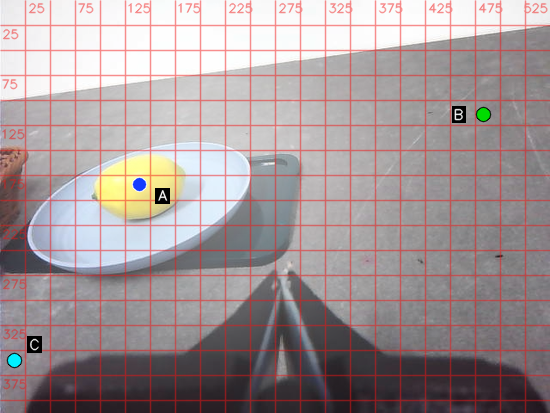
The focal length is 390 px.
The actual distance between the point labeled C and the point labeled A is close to 6 inches.
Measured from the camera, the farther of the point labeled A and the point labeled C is the point labeled A.
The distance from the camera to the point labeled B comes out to 17 inches.
